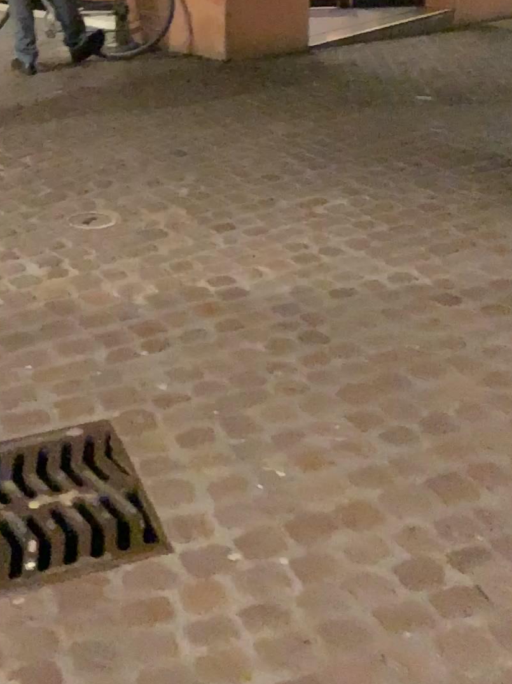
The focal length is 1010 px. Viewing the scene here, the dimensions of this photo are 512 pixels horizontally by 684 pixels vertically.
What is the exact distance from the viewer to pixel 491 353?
9.11ft

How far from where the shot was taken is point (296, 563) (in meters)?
2.00

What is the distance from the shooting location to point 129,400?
101 inches

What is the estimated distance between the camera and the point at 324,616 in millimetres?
1868

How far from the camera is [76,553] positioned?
203 centimetres

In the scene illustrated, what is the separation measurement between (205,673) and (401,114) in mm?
3724

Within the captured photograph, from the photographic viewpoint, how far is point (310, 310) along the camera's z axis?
301 centimetres

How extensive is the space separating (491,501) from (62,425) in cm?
102

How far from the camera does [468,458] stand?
2.34 m

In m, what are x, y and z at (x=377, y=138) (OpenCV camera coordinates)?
(0.56, -0.93, 4.62)

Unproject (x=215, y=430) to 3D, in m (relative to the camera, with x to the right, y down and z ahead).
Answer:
(-0.10, 0.21, 2.44)

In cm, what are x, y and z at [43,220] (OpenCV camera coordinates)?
(-78, -45, 366)

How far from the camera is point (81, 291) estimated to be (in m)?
3.12

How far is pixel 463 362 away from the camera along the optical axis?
2732mm

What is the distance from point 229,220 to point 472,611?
2081 millimetres

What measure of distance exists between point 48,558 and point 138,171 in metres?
2.44
